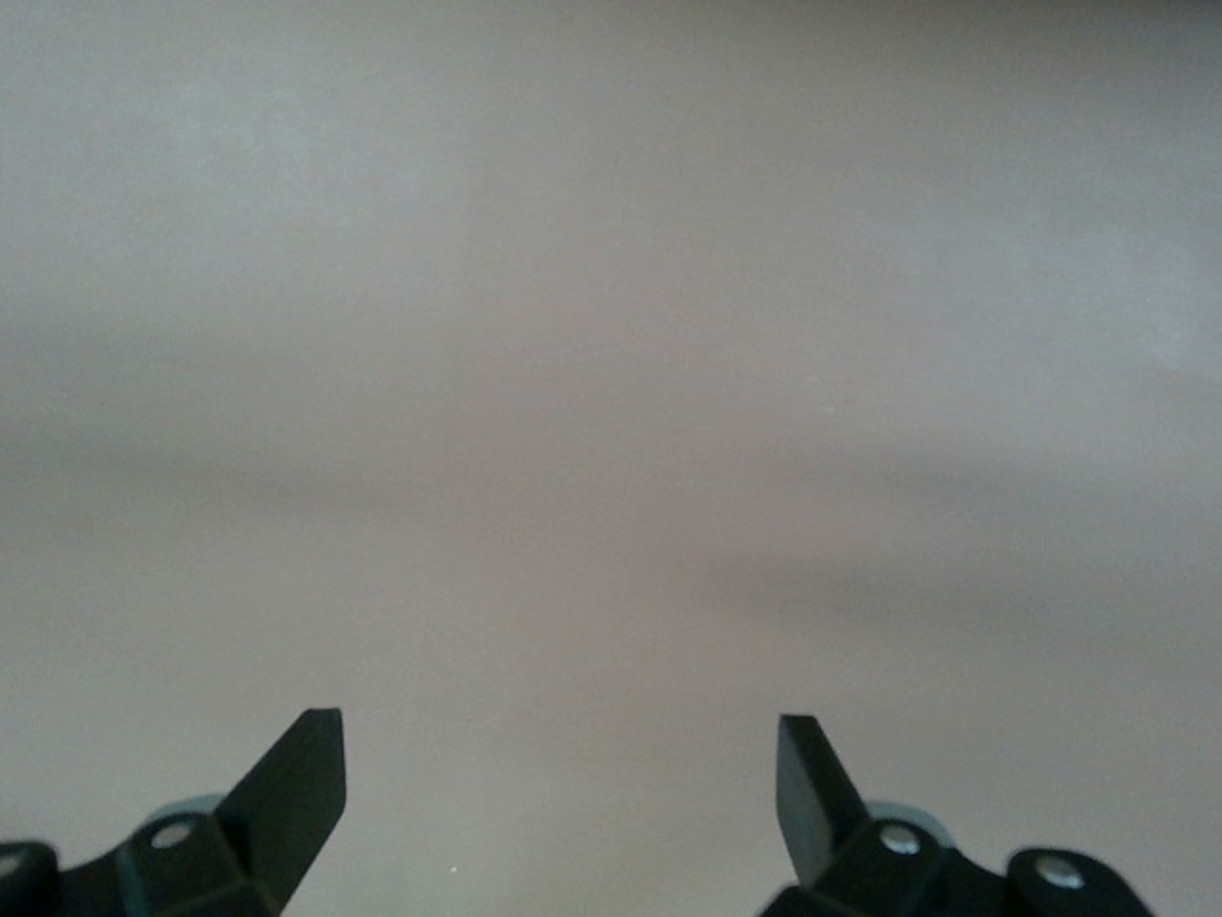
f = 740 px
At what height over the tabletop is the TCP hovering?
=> 0.365 metres
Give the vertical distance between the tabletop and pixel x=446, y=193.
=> 0.000 metres
